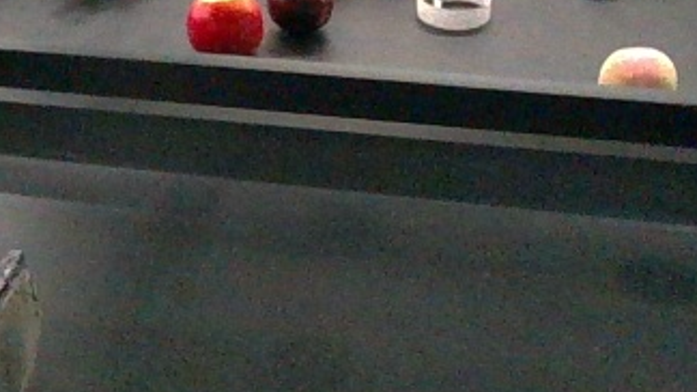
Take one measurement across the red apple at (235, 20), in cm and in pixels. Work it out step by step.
Physical size ≈ 8.9 cm
Opposite edges: (188, 20), (263, 20)
Size in pixels = 263 - 188 = 75 px
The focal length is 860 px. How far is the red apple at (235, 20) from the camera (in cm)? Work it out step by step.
Distance from the camera = focal length · physical size / size in pixels = 860 · 8.9 / 75 = 102.1 cm
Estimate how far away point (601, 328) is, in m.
0.67
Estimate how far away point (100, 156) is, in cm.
86.7
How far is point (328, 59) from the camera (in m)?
1.04
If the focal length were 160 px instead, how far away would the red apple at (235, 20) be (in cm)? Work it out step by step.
Distance from the camera = focal length · physical size / size in pixels = 160 · 8.9 / 75 = 19.0 cm
